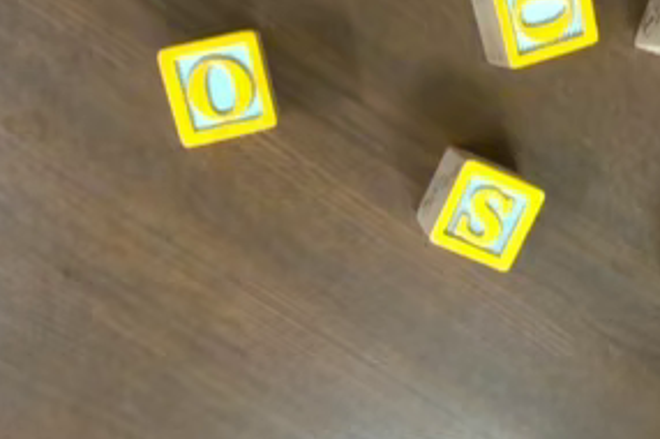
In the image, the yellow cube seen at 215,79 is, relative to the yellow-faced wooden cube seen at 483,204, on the left.
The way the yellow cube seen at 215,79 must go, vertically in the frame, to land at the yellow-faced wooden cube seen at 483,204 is down.
